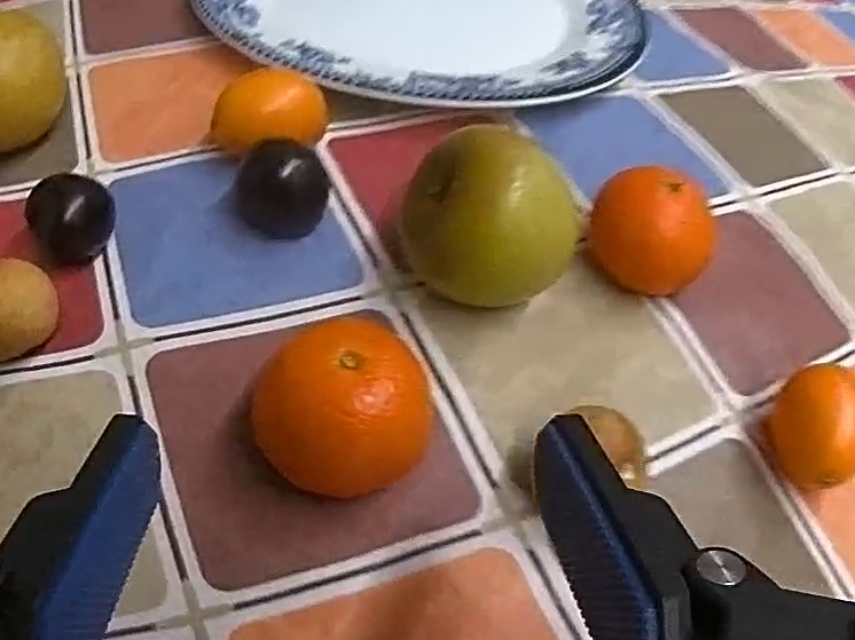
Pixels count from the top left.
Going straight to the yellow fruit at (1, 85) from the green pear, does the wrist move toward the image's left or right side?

left

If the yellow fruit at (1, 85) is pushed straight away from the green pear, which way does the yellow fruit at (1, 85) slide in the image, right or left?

left

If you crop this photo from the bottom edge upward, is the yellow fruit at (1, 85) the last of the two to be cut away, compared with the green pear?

yes

